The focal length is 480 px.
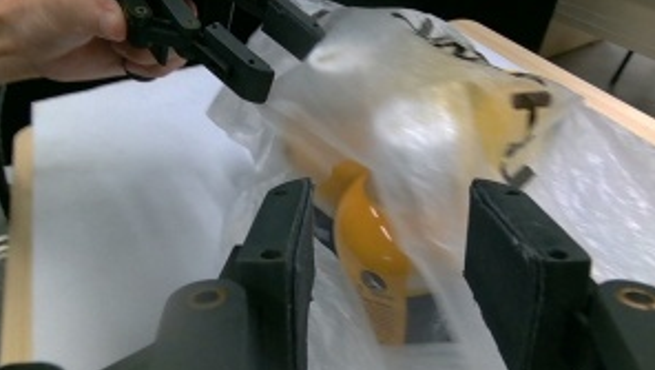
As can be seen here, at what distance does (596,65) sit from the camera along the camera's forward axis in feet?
6.510

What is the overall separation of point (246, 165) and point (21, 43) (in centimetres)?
18.2

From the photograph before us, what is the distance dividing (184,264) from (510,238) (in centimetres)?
29.4

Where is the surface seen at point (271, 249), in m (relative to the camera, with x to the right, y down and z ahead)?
(-0.009, 0.010, 0.079)

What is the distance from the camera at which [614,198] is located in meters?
0.364

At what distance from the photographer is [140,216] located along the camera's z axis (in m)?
0.382

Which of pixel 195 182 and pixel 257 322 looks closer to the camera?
pixel 257 322

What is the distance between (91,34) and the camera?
27.0cm

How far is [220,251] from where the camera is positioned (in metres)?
0.345

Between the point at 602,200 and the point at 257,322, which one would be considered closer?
the point at 257,322

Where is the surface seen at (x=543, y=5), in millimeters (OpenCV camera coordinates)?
(643, -534, 1402)

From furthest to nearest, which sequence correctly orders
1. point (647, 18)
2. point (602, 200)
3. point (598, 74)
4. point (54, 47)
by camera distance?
point (598, 74) → point (647, 18) → point (602, 200) → point (54, 47)

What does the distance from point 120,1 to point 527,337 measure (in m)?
0.251

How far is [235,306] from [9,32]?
0.312 m

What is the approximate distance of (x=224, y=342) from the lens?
0.062 m

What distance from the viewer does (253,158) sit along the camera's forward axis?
420mm

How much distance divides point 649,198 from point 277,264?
38.8 centimetres

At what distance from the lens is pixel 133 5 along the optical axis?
0.811ft

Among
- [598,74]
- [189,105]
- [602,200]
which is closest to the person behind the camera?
[602,200]

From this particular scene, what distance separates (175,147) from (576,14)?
5.310 feet

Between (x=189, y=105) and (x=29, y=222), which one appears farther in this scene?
(x=189, y=105)

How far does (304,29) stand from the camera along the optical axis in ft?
0.849

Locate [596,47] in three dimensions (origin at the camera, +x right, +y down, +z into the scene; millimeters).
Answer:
(1206, -615, 2096)
